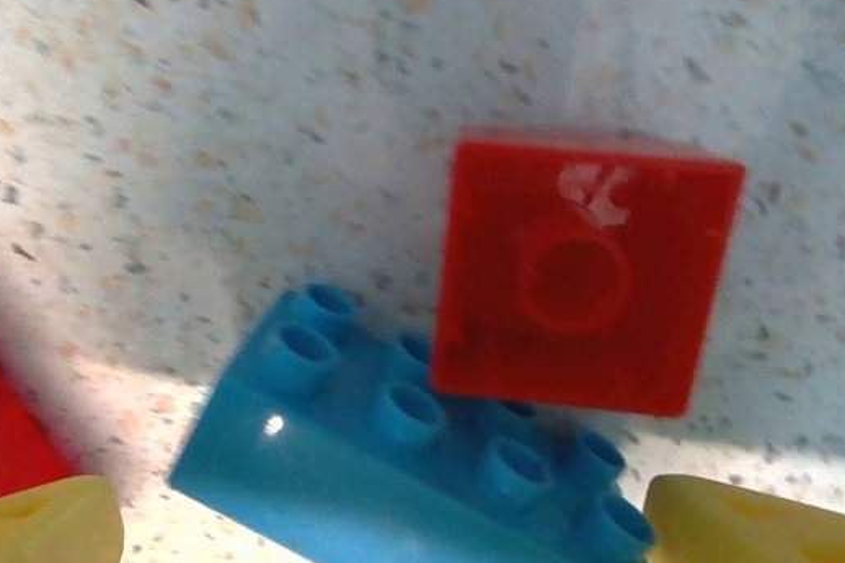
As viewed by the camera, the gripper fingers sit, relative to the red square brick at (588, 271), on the left.
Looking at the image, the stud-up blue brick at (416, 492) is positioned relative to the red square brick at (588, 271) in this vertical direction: down.
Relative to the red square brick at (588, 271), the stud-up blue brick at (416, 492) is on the left in the image.
